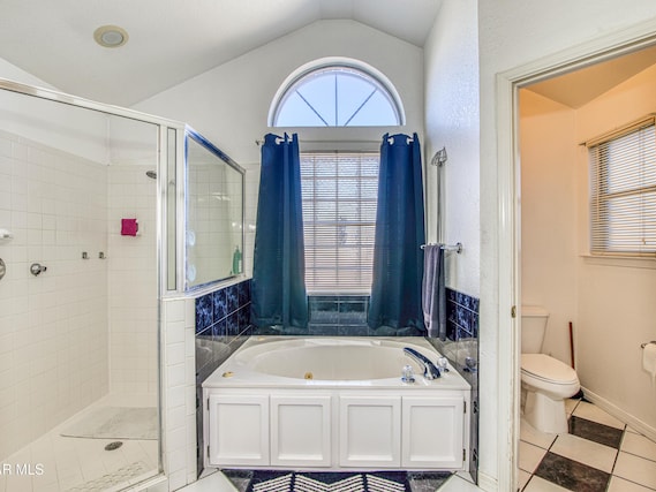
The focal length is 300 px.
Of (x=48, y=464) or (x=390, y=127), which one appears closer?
(x=48, y=464)

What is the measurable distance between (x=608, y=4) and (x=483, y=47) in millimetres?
449

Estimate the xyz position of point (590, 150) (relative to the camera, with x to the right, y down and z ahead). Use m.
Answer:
(2.03, -0.74, 2.26)

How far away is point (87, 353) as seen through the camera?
208cm

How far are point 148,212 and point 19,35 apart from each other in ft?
3.56

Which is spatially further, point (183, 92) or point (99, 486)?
point (183, 92)

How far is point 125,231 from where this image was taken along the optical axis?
2.21 meters

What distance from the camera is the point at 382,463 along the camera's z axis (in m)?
1.57

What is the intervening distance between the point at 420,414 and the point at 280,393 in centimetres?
75

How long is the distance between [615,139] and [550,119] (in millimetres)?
457

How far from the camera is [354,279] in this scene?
251 centimetres

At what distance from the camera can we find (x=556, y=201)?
2.35 m

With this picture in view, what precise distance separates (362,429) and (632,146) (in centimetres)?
251

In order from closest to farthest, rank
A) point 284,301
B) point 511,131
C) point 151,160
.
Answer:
point 511,131
point 151,160
point 284,301

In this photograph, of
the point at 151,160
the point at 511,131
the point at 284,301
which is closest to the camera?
the point at 511,131

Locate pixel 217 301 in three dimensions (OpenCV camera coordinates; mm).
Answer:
(-678, 339, 1832)

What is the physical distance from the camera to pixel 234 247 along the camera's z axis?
7.78ft

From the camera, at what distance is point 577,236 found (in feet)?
7.64

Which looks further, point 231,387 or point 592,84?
point 592,84

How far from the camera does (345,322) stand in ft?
8.00

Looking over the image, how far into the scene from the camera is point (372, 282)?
2.31 meters

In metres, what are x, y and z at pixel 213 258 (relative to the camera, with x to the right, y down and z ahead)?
(-0.79, 0.09, 2.06)

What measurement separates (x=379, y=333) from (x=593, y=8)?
84.7 inches
